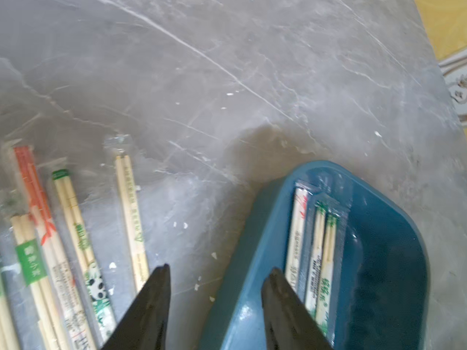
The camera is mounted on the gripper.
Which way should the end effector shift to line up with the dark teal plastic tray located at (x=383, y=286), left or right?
Right.
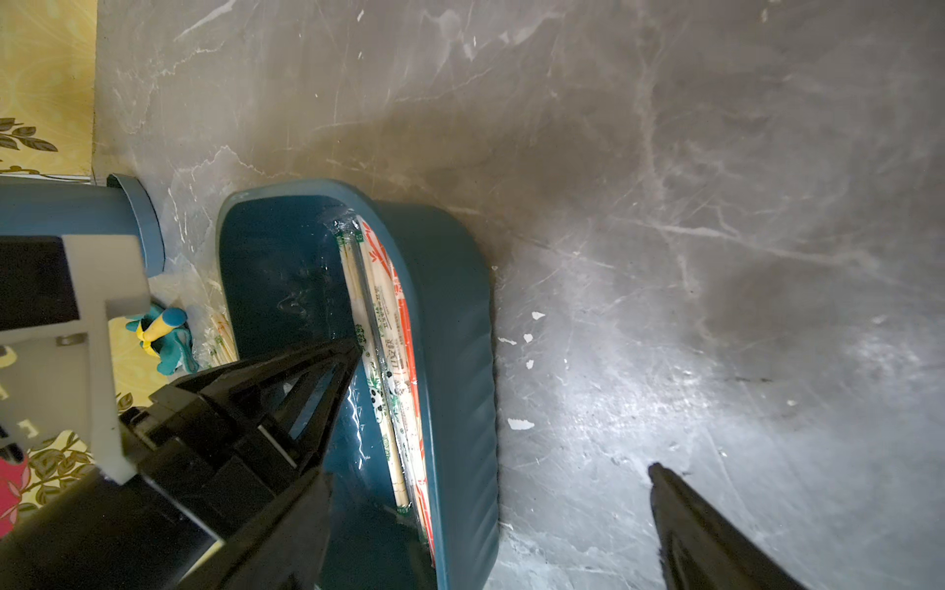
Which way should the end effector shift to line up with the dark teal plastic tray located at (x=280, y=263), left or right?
Left.
